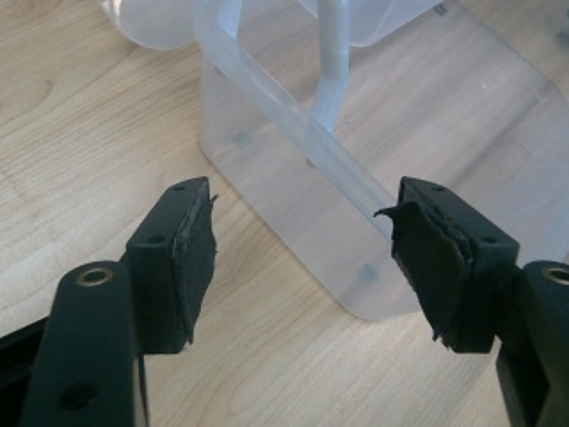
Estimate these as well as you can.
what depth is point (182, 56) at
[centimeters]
27.6 centimeters
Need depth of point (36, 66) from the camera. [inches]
9.7 inches
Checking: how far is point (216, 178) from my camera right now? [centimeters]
24.4 centimeters
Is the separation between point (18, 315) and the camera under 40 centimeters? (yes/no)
yes
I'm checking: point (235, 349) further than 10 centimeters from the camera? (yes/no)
yes
